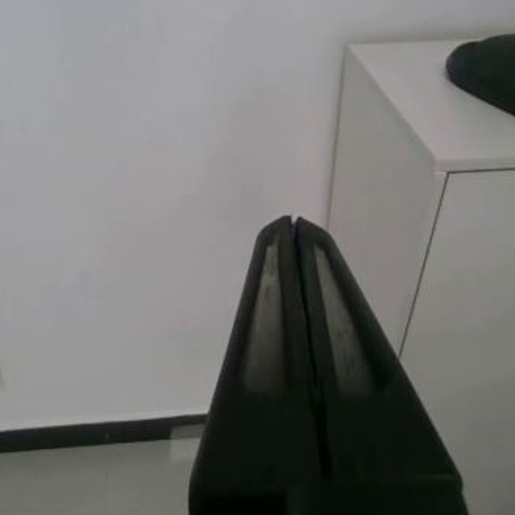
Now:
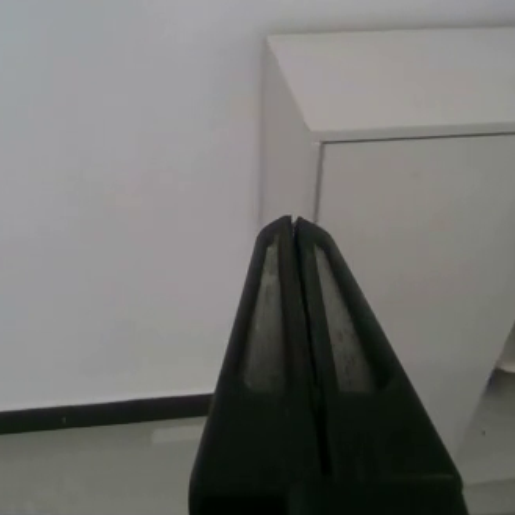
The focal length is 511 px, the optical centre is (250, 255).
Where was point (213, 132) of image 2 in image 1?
[282, 145]
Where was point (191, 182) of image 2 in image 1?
[255, 197]
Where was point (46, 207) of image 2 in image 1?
[101, 222]
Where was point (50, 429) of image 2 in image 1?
[93, 446]
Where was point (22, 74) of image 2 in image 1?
[84, 84]
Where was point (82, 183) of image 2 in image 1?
[140, 198]
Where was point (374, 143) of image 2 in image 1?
[506, 172]
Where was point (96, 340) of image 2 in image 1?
[145, 357]
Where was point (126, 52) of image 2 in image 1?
[195, 61]
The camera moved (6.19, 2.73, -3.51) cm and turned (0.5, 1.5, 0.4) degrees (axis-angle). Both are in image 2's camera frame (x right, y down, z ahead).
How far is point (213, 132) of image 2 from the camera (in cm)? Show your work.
Same point in image 1: (282, 145)
Lens distortion: small
Corrected for the turn = (282, 145) rotated by (-0.5, -1.5, -0.4) degrees = (268, 150)
Parallax in x = 268 - 213 = 55 px
Pixels from centre = 268 - 250 = 18 px
Depth = (focal length · move right - pixels from centre · move ahead) / parallax = (511 · 6.19 - 18 · (-3.51)) / 55 = (3163.09 - (-63.18)) / 55 = 3226.27 / 55 = 58.7 cm
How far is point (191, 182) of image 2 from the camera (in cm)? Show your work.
Same point in image 1: (255, 197)
Lens distortion: small
Corrected for the turn = (255, 197) rotated by (-0.5, -1.5, -0.4) degrees = (241, 202)
Parallax in x = 241 - 191 = 50 px
Pixels from centre = 241 - 250 = -9 px
Depth = (focal length · move right - pixels from centre · move ahead) / parallax = (511 · 6.19 - (-9) · (-3.51)) / 50 = (3163.09 - 31.59) / 50 = 3131.5 / 50 = 62.6 cm
